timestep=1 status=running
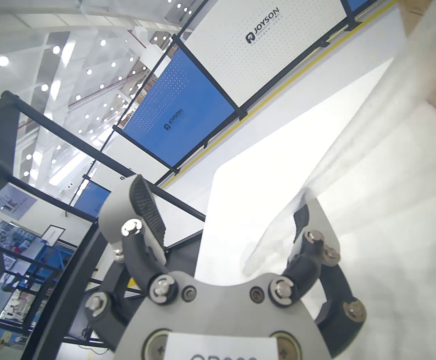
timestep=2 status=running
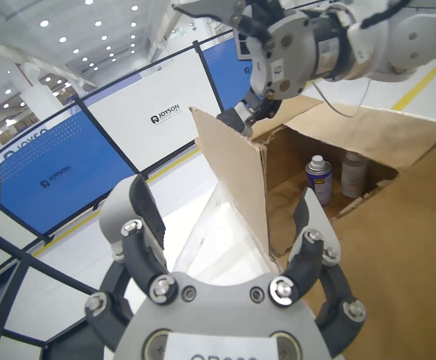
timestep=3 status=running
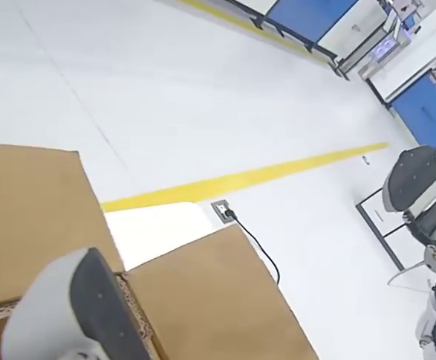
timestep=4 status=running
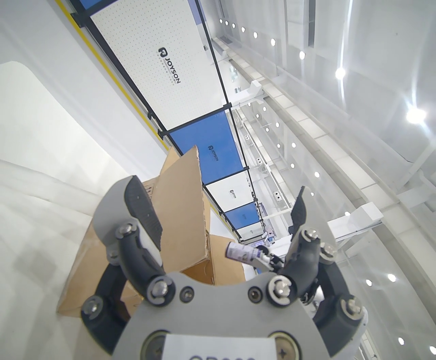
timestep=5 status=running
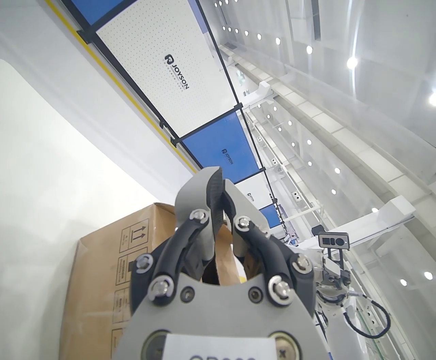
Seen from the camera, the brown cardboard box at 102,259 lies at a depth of 0.7 feet.
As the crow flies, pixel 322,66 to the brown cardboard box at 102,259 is 30.9 feet.
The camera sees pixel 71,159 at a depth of 1.0 feet.
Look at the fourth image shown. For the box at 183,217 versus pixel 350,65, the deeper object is pixel 350,65.
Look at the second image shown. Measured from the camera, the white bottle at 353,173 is 1.0 feet away.
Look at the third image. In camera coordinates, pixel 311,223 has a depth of 7.4 feet.
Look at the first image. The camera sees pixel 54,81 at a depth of 12.3 feet.
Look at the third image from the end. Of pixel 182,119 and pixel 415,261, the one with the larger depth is pixel 415,261.
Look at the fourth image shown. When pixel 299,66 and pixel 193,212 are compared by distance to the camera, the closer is pixel 193,212.
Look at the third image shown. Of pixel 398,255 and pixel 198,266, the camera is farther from pixel 398,255.
